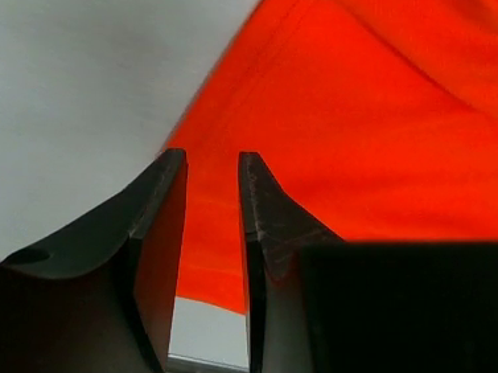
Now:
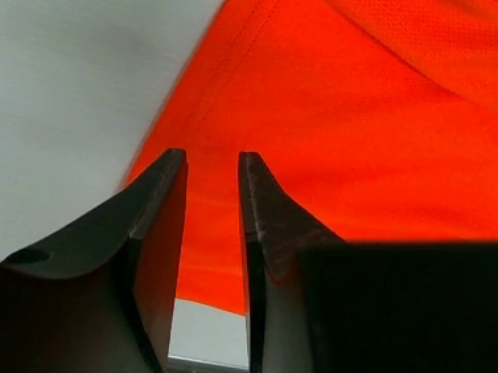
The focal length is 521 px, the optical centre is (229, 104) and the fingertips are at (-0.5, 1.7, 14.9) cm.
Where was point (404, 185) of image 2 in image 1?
[416, 195]
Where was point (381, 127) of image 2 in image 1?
[396, 137]
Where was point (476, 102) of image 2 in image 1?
[490, 116]
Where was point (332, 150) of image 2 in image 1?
[348, 158]
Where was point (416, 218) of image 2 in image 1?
[426, 227]
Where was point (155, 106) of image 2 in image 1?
[178, 112]
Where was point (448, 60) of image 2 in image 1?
[466, 74]
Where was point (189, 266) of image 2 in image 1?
[201, 267]
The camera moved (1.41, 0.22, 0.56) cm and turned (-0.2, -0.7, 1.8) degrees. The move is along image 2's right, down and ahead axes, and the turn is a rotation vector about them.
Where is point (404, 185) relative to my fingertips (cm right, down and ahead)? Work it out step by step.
Same point in image 1: (416, 195)
Lens distortion: small
Without the rotation = (416, 195) rotated by (0.2, 0.7, -1.8) degrees = (426, 187)
Disparity in x = 426 − 404 = 22 px
Pixels from centre = 426 − 229 = 197 px
Depth = (focal length × move right − pixels from centre × move ahead) ÷ disparity = (521 × 1.41 − 197 × 0.56) ÷ 22 = (734.61 − 110.32) ÷ 22 = 624.29 ÷ 22 = 28.4 cm
Right of the camera = (x − centre x) × depth ÷ focal length = (404 − 229) × 28.4 ÷ 521 = 9.5 cm
Down from the camera = (y − centre y) × depth ÷ focal length = (185 − 104) × 28.4 ÷ 521 = 4.4 cm
Offset = (right, down, depth) − fingertips = (9.5, 4.4, 28.4) − (-0.5, 1.7, 14.9) = (10.0, 2.7, 13.5) cm
Between the fingers? no
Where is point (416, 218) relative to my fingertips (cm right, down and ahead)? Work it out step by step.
Same point in image 1: (426, 227)
Lens distortion: small
Without the rotation = (426, 227) rotated by (0.2, 0.7, -1.8) degrees = (437, 219)
Disparity in x = 437 − 416 = 21 px
Pixels from centre = 437 − 229 = 208 px
Depth = (focal length × move right − pixels from centre × move ahead) ÷ disparity = (521 × 1.41 − 208 × 0.56) ÷ 21 = (734.61 − 116.48) ÷ 21 = 618.13 ÷ 21 = 29.4 cm
Right of the camera = (x − centre x) × depth ÷ focal length = (416 − 229) × 29.4 ÷ 521 = 10.6 cm
Down from the camera = (y − centre y) × depth ÷ focal length = (218 − 104) × 29.4 ÷ 521 = 6.4 cm
Offset = (right, down, depth) − fingertips = (10.6, 6.4, 29.4) − (-0.5, 1.7, 14.9) = (11.1, 4.7, 14.5) cm
Between the fingers? no
